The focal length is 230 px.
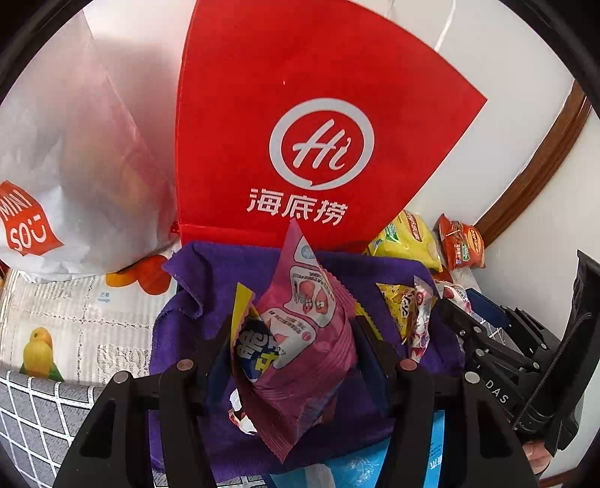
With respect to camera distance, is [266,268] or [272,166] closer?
[272,166]

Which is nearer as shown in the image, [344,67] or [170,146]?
[344,67]

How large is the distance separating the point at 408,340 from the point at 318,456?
0.17m

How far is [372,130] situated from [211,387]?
0.613ft

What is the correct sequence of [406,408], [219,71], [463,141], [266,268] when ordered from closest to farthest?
[406,408]
[219,71]
[266,268]
[463,141]

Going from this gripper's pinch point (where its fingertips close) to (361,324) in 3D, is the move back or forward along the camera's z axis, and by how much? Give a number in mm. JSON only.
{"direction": "back", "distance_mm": 28}

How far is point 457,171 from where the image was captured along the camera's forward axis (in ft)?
1.10

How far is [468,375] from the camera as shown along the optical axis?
0.06 meters

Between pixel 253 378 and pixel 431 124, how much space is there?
213mm

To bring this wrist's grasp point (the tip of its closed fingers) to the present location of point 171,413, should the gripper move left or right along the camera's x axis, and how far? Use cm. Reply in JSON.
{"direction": "left", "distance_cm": 3.6}

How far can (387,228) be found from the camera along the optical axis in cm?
31.1

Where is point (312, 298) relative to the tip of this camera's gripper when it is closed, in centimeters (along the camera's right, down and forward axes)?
(0.8, -1.8, -2.8)

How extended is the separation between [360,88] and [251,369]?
0.18 metres

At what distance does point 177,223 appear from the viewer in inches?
9.61

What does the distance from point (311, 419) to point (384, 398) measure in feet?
0.15

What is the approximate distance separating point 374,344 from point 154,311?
202 mm

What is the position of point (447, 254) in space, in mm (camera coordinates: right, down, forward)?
(321, -13, 414)

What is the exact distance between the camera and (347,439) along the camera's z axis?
151 mm

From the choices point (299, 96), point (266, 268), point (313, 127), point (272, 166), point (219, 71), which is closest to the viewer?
point (219, 71)

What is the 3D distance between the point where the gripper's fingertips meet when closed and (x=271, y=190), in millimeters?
114

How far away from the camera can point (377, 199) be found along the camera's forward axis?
0.21m

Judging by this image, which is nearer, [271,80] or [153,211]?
[271,80]

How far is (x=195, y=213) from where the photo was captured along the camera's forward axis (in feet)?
0.64

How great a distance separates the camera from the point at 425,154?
0.17 meters

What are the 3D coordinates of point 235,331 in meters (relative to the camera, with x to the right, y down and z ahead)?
(-0.025, 0.029, 0.092)

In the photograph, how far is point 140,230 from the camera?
0.609 ft

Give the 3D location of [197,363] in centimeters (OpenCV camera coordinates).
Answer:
(-3.7, 3.8, 7.5)
